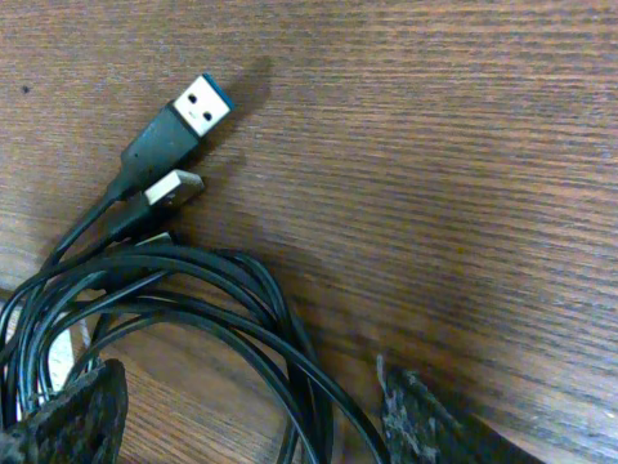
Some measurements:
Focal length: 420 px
What lateral correction lines the TCP up with the smaller silver-tipped plug @ <173, 191>?
25 millimeters to the left
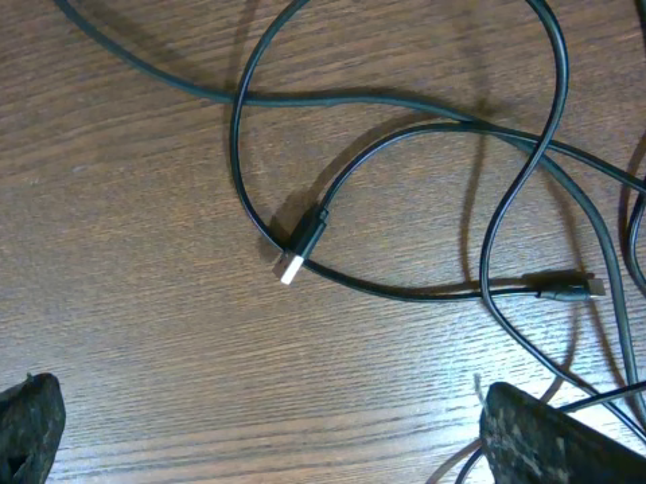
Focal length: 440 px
What lateral correction lines the TCP up with the small silver-tipped plug @ <302, 253>?
11 millimeters to the right
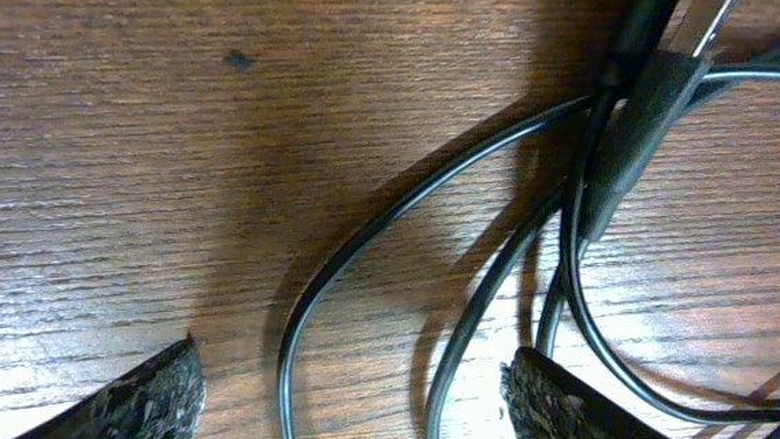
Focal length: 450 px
What lateral correction lines the TCP up with the plug @ <702, 2>?
55 millimeters to the right
